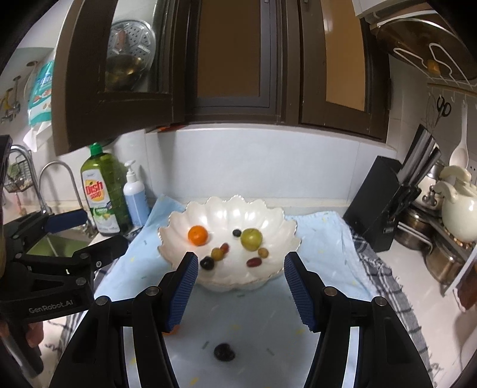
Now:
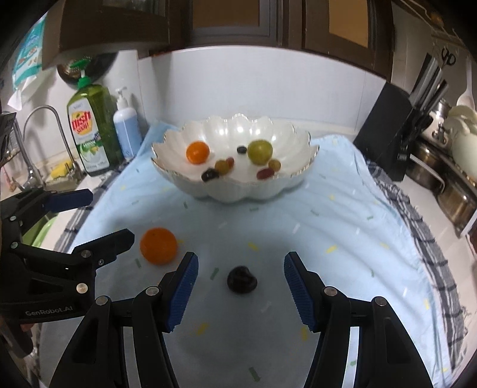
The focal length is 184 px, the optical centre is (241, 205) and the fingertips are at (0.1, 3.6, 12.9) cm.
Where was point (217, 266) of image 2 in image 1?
[208, 340]
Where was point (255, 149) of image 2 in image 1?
[247, 239]
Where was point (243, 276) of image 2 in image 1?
[225, 350]
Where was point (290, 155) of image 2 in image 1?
[277, 244]
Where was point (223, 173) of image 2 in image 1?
[218, 259]
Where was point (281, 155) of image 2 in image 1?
[270, 242]
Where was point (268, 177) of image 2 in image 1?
[256, 266]
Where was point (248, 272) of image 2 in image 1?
[229, 348]
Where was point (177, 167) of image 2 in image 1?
[180, 250]
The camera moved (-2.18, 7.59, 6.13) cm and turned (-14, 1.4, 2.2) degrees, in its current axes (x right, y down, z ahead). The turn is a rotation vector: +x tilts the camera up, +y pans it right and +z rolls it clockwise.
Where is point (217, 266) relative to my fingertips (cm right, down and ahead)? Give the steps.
Same point in image 1: (208, 340)
Lens distortion: too large to triangulate
Depth by eye ≈ 19.5 cm
Right of the camera ≈ -2.6 cm
Down from the camera ≈ 6.8 cm
From the fingertips = (right, down, depth) - fingertips = (-2.6, 6.8, 19.5) - (0.1, 3.6, 12.9) = (-2.7, 3.2, 6.6) cm
If I closed now, would that point be between the fingertips? no
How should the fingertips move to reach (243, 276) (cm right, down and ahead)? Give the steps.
Same point in image 1: (225, 350)
Lens distortion: too large to triangulate
Depth by eye ≈ 16.7 cm
Right of the camera ≈ 0.2 cm
Down from the camera ≈ 6.8 cm
From the fingertips = (right, down, depth) - fingertips = (0.2, 6.8, 16.7) - (0.1, 3.6, 12.9) = (0.1, 3.2, 3.8) cm
If I closed now, would that point be between the fingertips? no
